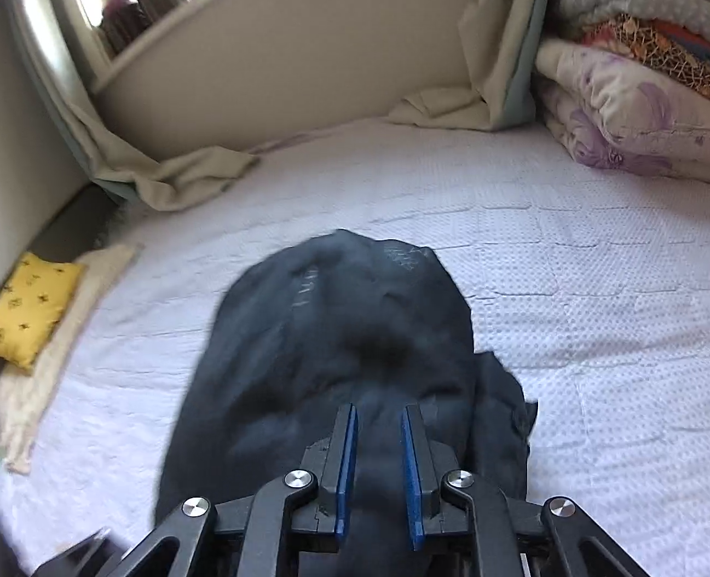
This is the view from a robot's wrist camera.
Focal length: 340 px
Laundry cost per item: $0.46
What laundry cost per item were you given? The laundry cost per item is $0.46.
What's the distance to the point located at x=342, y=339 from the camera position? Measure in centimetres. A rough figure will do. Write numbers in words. Sixteen centimetres.
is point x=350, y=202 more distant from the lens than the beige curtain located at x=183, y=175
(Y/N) N.
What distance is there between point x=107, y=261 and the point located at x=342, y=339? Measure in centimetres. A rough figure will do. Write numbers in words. Eighty-six centimetres.
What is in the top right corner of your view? It is a stack of folded bedding, including a white piece with a purple floral pattern.
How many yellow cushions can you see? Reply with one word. One
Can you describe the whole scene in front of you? I'm looking down at a bed or similar surface with a pale textured cover, and a dark fabric item is right in front of my gripper. Curtains hang down by the wall at the back, with folded bedding stacked at the upper right. A small patterned cushion lies at the left edge.
